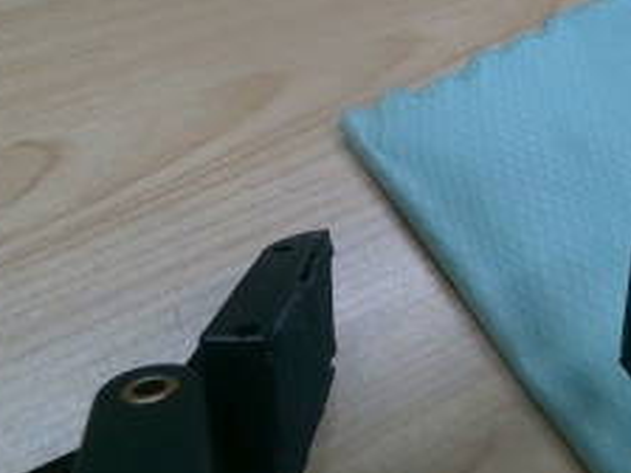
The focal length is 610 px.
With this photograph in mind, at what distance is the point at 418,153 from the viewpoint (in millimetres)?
134

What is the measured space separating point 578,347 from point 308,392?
0.058 metres

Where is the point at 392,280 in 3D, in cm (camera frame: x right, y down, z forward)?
(1.6, 0.9, 12.1)

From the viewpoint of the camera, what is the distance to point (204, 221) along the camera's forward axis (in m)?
0.128

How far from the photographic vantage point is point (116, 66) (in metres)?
0.149

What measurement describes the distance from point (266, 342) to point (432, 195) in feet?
0.225

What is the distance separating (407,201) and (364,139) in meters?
0.018

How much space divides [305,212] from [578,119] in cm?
7.0

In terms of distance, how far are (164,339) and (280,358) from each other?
0.164ft

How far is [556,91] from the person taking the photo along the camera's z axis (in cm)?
14.4

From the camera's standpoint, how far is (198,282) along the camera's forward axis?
0.121 metres

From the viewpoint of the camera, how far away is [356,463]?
10.4 centimetres

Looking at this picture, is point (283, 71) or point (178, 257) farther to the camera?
point (283, 71)

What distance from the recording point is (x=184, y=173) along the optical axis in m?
0.134

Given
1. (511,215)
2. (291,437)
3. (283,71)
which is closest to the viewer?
(291,437)

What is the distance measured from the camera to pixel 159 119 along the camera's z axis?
141 mm

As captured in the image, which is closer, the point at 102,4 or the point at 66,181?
the point at 66,181

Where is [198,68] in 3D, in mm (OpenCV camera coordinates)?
(-26, -39, 149)

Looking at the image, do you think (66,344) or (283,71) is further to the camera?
(283,71)

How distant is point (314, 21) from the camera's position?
158mm

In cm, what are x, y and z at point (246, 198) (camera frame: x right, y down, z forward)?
(-1.4, -0.8, 13.1)

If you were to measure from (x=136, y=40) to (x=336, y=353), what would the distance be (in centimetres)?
9.0

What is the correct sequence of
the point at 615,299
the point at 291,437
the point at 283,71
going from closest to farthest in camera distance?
the point at 291,437, the point at 615,299, the point at 283,71
